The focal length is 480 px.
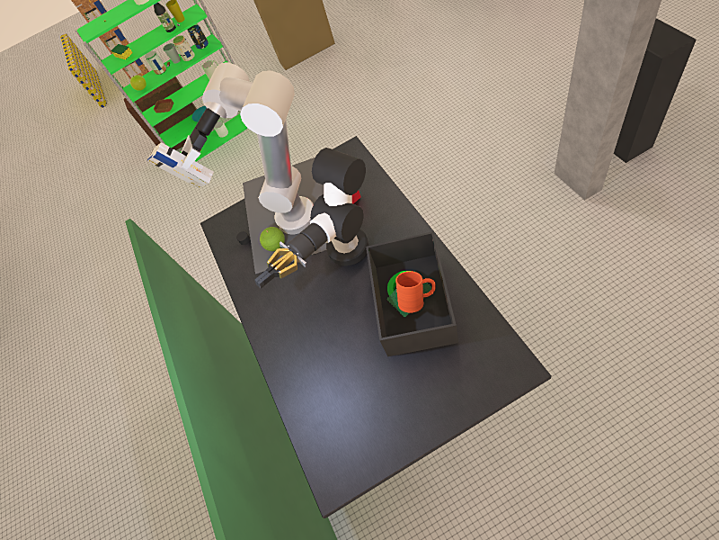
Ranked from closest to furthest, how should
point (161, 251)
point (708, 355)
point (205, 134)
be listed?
point (205, 134), point (161, 251), point (708, 355)

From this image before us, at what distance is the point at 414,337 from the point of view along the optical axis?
1249 mm

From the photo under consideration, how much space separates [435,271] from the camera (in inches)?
56.61

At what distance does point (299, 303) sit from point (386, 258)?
0.307 metres

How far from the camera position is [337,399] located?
1.309 m

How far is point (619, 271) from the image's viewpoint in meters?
2.159

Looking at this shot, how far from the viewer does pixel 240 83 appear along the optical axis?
1304 mm

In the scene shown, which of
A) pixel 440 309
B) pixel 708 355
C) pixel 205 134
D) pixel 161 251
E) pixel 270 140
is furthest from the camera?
pixel 708 355

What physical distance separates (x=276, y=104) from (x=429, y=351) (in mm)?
759

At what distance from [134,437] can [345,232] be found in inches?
66.36

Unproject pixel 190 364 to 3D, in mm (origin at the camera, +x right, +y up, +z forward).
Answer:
(-500, -280, 1406)

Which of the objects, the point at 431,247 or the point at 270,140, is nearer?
the point at 270,140

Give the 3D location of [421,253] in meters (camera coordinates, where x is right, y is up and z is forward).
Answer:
(0.190, 0.051, 1.451)

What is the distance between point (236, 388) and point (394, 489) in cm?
76.4

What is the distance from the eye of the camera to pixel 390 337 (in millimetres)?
1235

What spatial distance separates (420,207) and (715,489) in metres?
1.710

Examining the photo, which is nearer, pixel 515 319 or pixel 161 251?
pixel 161 251

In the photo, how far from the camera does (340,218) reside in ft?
4.239

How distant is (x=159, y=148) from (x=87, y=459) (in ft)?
5.517

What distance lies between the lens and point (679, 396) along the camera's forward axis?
1.852 metres

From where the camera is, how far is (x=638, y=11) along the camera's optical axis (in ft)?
5.112

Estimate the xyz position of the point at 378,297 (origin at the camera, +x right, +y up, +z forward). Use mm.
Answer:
(56, -80, 1386)
